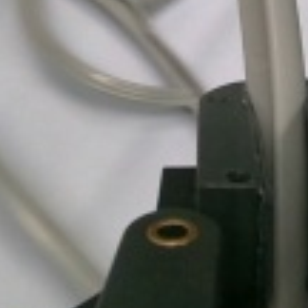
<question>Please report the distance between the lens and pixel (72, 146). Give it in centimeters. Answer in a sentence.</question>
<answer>The range from the camera to pixel (72, 146) is 27.4 cm.</answer>
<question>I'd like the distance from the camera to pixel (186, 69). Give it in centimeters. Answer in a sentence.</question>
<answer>Pixel (186, 69) lies at roughly 28.5 cm from the camera.</answer>
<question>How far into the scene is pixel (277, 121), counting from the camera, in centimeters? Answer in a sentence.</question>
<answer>Relative to the camera, pixel (277, 121) sits at a depth of 10.2 cm.</answer>
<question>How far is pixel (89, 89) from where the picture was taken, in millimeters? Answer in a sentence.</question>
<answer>From where the picture was taken, pixel (89, 89) is about 287 mm away.</answer>
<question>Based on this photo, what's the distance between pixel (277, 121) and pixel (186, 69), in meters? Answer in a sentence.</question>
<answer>Going straight from pixel (277, 121) to pixel (186, 69) covers 0.186 m.</answer>
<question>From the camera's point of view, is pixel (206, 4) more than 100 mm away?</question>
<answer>Yep</answer>
